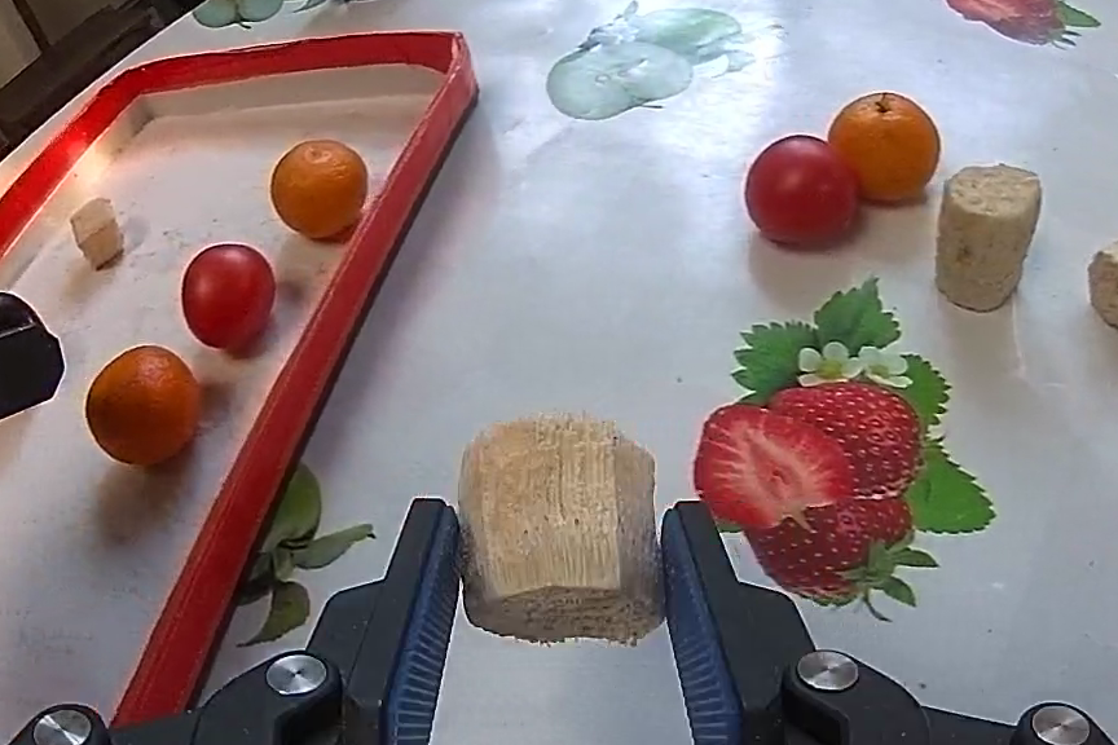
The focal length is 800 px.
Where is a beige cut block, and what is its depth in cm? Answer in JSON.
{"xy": [558, 498], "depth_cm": 11.4}
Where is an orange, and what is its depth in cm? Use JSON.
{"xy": [881, 136], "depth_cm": 21.8}
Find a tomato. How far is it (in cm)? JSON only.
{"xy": [802, 183], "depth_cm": 21.6}
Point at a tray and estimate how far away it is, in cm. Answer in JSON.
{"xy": [62, 586], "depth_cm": 19.4}
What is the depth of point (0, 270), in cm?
29.5
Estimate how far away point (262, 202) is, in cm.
29.6
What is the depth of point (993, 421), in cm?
18.0
